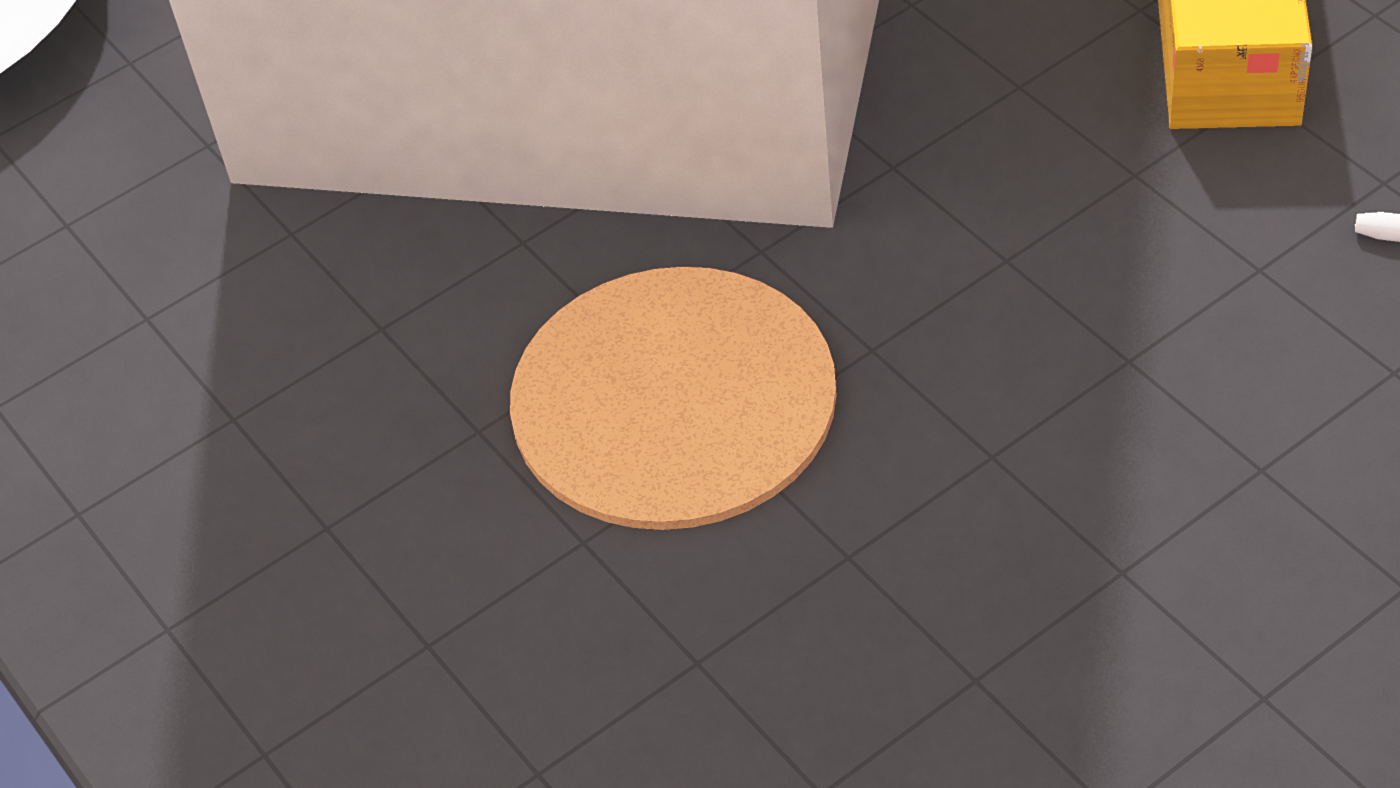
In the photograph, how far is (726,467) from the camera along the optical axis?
0.724m

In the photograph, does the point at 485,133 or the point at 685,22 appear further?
the point at 485,133

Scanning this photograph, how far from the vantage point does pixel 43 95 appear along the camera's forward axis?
85.6 cm

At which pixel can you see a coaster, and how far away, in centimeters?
(673,398), 74.2 centimeters

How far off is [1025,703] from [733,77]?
206mm

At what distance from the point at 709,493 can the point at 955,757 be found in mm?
110

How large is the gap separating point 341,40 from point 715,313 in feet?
0.462

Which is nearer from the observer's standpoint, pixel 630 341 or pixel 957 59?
pixel 630 341

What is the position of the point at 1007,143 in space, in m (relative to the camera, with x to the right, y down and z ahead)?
(0.099, -0.080, 0.801)

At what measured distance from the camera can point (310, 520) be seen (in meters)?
0.730

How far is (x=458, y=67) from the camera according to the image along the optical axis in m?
0.759

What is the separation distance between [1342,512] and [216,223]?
14.38 inches

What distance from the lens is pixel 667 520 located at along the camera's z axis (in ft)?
2.341

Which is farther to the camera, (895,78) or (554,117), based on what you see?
(895,78)

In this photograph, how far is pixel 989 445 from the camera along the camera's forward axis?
0.725 m

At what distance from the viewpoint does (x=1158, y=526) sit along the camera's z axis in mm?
702

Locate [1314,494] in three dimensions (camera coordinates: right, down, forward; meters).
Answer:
(0.173, 0.028, 0.704)

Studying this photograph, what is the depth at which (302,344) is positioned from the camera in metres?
0.774
